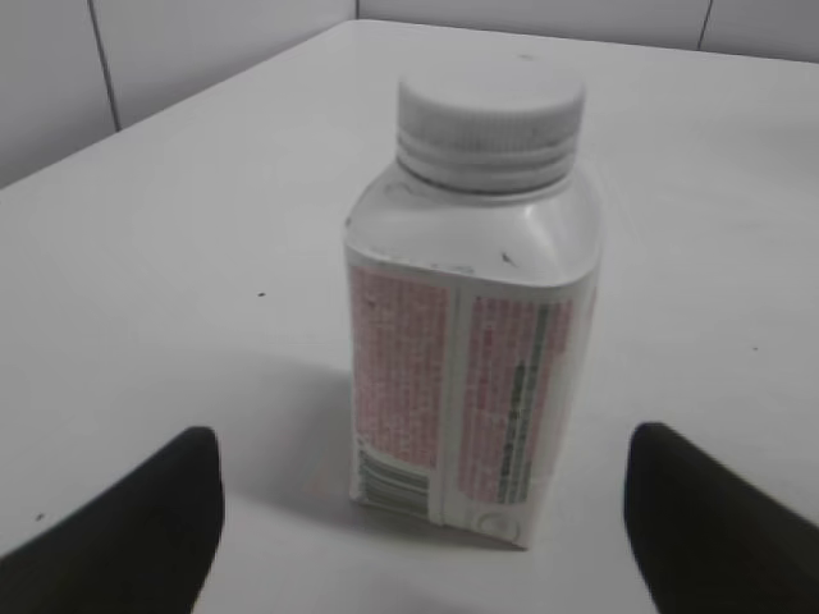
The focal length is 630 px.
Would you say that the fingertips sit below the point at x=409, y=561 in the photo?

No.

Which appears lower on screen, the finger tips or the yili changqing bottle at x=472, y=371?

In the 2D image, the finger tips appear lower than the yili changqing bottle at x=472, y=371.

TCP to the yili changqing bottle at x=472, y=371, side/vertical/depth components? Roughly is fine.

Measured from the fingertips in the gripper frame, the yili changqing bottle lies 0.01m to the right, 0.00m up and 0.04m forward.

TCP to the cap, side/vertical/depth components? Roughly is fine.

Measured from the fingertips in the gripper frame, the cap lies 0.01m to the right, 0.06m up and 0.04m forward.

